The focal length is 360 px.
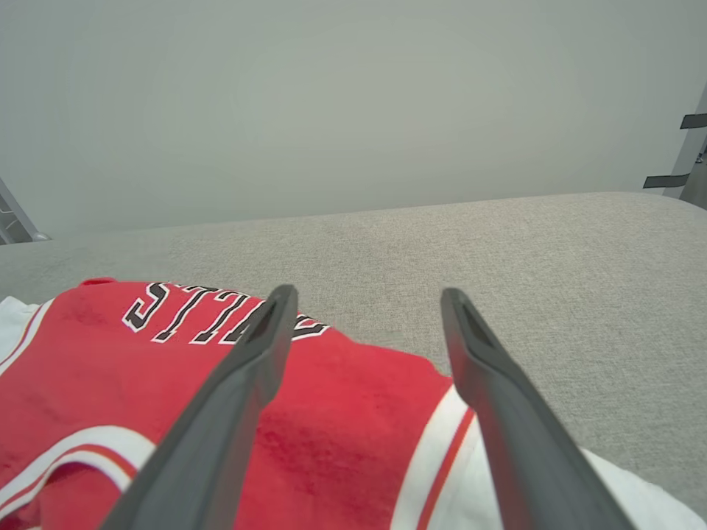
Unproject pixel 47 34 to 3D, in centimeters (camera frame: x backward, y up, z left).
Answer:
(-47.1, 31.6, 41.8)

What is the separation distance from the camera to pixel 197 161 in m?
0.56

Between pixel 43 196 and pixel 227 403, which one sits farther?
pixel 43 196

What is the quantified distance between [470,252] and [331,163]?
31.0 cm

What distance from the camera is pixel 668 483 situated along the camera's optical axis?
6.06 inches

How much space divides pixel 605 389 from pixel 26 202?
89.5 cm

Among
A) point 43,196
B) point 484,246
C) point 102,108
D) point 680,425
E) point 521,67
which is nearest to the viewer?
point 680,425

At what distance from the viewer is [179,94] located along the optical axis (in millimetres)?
504

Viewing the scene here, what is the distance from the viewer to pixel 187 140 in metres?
0.55

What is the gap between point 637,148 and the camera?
486 millimetres

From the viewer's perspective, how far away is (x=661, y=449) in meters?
0.17

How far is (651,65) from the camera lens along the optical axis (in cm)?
42.2

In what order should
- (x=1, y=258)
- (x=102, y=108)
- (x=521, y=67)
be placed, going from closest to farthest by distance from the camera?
1. (x=1, y=258)
2. (x=521, y=67)
3. (x=102, y=108)

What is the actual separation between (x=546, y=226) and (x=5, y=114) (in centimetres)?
79.0

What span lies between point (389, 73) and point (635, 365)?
0.41 meters

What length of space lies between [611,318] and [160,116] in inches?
23.46

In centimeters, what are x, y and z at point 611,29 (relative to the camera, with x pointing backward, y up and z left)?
(-40.4, 27.5, -30.0)

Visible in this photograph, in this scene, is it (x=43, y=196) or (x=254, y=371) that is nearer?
(x=254, y=371)

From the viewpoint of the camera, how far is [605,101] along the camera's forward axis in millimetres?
453

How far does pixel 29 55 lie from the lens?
1.609 feet

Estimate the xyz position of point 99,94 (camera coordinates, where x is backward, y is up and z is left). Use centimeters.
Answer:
(-51.6, 25.0, 37.1)

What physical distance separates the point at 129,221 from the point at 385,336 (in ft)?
2.01

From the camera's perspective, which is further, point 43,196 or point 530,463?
point 43,196
